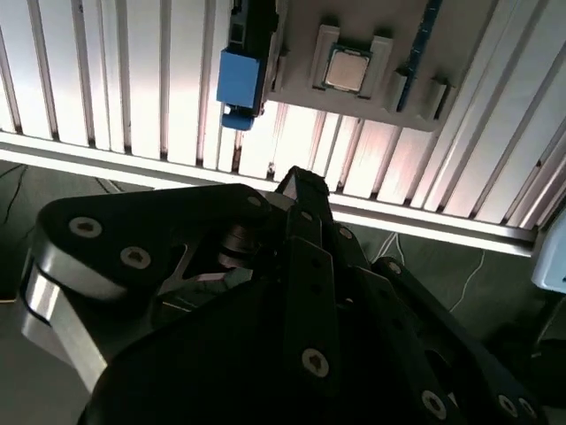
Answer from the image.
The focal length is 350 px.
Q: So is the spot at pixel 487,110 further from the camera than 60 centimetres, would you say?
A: No
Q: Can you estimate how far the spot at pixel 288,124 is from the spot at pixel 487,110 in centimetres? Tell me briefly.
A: About 19.9 centimetres, straight-line.
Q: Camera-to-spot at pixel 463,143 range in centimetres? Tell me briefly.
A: Around 36.4 centimetres.
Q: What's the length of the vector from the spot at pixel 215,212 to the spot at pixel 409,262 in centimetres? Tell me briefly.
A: My estimate is 154.6 centimetres.
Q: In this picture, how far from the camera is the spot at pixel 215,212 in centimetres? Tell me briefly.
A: The camera is 9.9 centimetres from the spot at pixel 215,212.
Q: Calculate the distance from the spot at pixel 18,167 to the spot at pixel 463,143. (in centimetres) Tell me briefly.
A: I get 159.2 centimetres.
